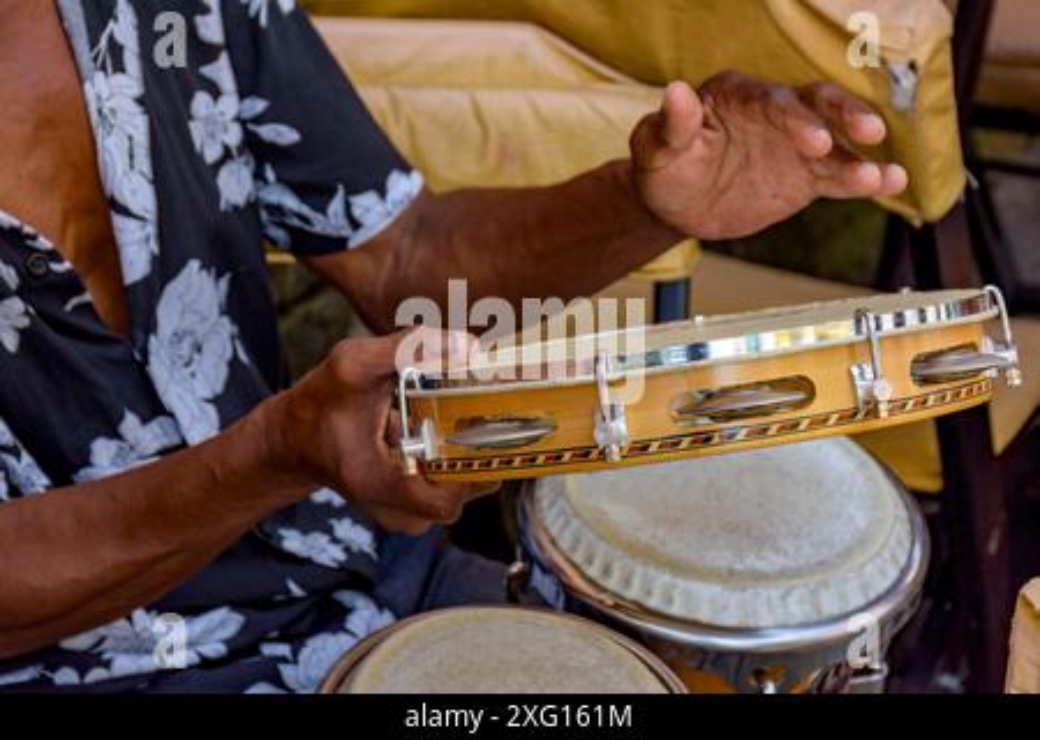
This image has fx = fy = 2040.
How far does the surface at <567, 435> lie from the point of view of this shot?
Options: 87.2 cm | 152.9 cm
87.2 cm
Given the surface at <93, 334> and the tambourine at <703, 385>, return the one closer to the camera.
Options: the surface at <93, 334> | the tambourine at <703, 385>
the tambourine at <703, 385>
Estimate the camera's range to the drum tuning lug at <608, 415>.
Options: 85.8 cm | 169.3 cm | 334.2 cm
85.8 cm
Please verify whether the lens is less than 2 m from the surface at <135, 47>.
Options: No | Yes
Yes
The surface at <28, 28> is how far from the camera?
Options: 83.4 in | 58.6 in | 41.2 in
41.2 in
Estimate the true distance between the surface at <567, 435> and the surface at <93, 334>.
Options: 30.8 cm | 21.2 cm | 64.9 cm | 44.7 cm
30.8 cm
